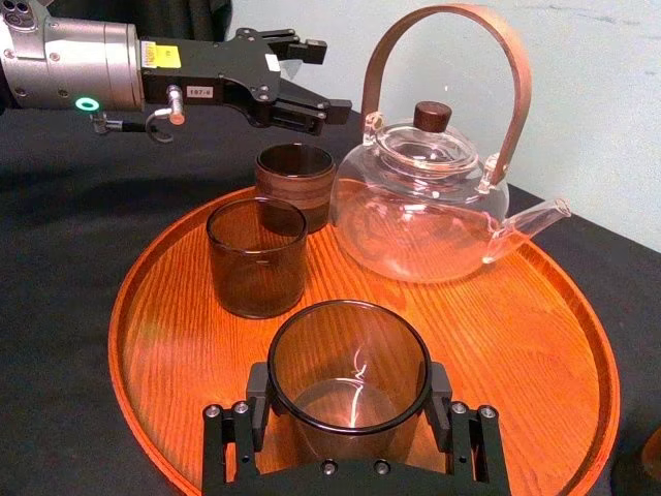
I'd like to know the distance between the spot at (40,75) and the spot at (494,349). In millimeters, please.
approx 341 millimeters
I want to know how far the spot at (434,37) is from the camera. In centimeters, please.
Its depth is about 51.2 centimeters.
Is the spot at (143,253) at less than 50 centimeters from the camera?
Yes
